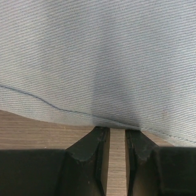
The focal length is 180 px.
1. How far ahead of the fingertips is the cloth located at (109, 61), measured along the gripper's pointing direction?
About 7 mm
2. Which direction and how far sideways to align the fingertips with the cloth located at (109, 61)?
Left 4 mm
